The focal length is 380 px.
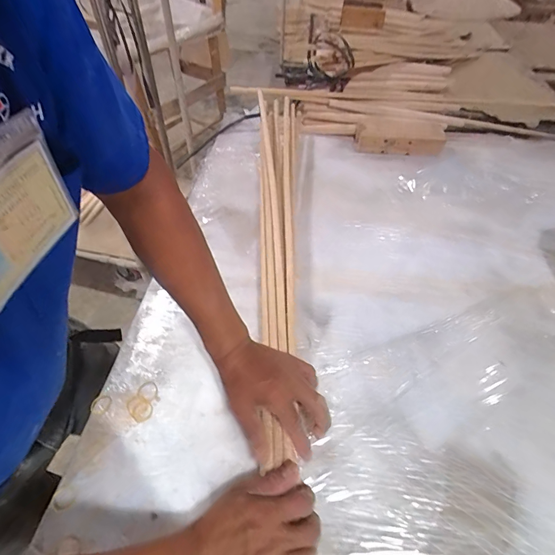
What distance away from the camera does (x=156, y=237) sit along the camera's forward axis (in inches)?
17.37

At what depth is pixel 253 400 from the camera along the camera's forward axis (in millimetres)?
467

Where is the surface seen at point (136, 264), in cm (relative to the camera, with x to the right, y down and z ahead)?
(-56.6, -5.2, 150.9)

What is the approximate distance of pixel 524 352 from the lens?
1.938 ft

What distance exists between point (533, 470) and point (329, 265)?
0.421 m

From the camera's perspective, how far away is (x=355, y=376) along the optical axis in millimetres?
566

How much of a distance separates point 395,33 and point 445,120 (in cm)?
56.6

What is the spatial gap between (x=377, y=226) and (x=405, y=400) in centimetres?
36.0

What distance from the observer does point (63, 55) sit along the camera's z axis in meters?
0.260

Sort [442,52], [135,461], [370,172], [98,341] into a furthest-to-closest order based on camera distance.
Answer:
[442,52] > [370,172] > [98,341] > [135,461]

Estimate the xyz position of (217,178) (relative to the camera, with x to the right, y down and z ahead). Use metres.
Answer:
(-0.143, -0.233, 0.888)

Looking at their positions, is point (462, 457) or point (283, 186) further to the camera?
point (283, 186)

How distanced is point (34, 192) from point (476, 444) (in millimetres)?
574

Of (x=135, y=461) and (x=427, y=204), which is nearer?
(x=135, y=461)

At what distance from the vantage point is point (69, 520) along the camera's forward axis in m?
0.445

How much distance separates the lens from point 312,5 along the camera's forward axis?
1666mm

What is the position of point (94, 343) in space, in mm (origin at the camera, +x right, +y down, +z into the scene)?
(-302, 109, 618)

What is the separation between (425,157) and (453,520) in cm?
76.2

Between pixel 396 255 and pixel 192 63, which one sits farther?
pixel 192 63

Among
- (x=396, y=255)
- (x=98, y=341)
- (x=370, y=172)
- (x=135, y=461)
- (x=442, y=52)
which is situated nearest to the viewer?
(x=135, y=461)

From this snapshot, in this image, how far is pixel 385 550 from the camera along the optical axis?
429mm

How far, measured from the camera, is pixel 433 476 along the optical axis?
1.567 ft

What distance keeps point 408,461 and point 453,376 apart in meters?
0.155
